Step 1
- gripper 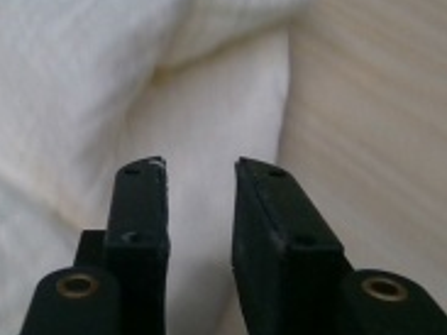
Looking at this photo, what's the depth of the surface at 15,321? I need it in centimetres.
Looks like 13.0 centimeters.
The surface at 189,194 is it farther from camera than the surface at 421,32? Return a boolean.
False
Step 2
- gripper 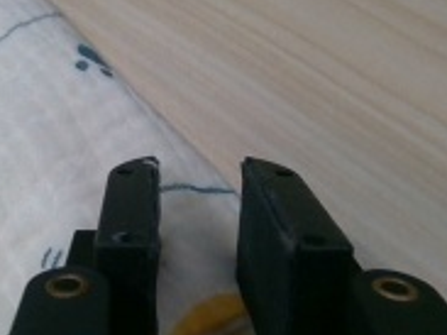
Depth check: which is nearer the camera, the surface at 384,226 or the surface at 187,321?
The surface at 187,321, by the look of it.
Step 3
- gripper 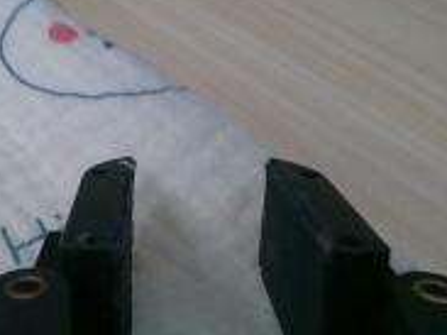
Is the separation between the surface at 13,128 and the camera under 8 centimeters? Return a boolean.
False
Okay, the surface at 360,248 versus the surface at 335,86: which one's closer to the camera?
The surface at 360,248 is closest.
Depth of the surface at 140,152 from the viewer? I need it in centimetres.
11.7 centimeters or so.
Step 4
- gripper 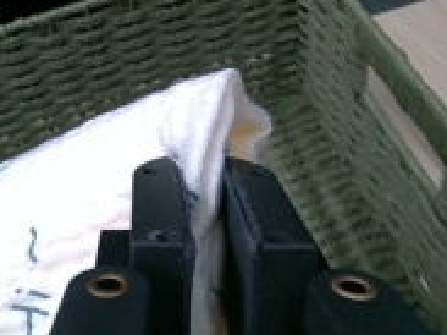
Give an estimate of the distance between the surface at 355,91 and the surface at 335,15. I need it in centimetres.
Somewhere around 4.5 centimeters.
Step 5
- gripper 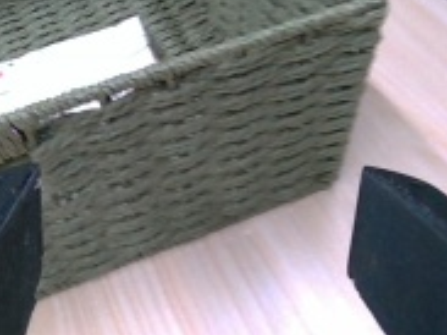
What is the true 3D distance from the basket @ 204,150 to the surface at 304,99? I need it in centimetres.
Just about 5.0 centimeters.
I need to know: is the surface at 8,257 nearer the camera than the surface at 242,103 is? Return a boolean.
True
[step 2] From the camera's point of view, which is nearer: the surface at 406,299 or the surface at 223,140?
The surface at 406,299 is nearer.
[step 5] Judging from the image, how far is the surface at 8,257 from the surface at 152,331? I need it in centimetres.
About 18.9 centimeters, straight-line.
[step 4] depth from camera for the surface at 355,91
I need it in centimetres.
31.9 centimeters.
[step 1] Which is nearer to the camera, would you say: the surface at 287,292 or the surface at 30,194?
The surface at 287,292, I think.
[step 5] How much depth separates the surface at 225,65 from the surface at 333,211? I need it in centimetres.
Depth difference is 9.6 centimeters.
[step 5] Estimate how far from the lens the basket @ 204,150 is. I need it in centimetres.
Roughly 23.4 centimeters from the viewpoint.
